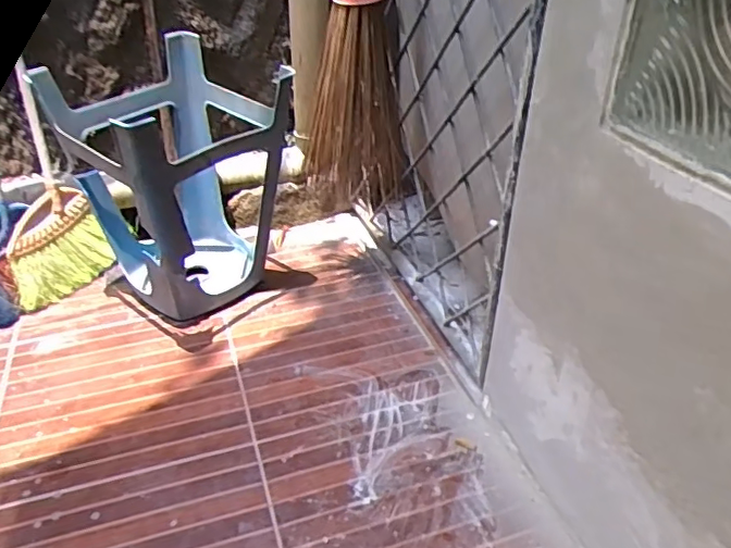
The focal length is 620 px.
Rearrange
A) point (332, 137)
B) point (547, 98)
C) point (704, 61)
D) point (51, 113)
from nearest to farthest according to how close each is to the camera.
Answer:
point (704, 61) < point (547, 98) < point (51, 113) < point (332, 137)

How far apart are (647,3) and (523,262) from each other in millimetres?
346

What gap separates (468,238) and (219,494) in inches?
21.74

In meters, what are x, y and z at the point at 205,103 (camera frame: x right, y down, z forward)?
(-0.318, -0.337, 1.222)

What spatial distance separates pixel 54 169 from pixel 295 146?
497 mm

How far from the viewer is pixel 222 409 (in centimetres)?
101.8

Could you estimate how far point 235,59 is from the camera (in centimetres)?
131.6

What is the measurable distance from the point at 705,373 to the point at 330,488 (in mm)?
537

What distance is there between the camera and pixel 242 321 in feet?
3.969

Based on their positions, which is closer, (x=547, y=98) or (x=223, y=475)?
(x=547, y=98)

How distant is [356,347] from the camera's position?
3.772 ft

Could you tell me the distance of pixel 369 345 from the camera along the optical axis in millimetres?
1147

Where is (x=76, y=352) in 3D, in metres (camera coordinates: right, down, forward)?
(-0.536, 0.146, 1.145)

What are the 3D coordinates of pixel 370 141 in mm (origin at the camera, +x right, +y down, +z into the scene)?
(9, -245, 1142)

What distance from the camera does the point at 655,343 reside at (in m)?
0.619

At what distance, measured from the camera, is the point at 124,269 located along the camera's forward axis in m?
1.251

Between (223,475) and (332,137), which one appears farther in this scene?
(332,137)

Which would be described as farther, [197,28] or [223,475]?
[197,28]

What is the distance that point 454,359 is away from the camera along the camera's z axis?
109.9 centimetres

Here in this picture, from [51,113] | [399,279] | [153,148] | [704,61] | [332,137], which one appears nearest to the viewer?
[704,61]

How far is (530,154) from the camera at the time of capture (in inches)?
29.45

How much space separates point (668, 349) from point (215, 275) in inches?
37.54

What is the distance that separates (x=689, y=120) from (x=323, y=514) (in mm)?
666
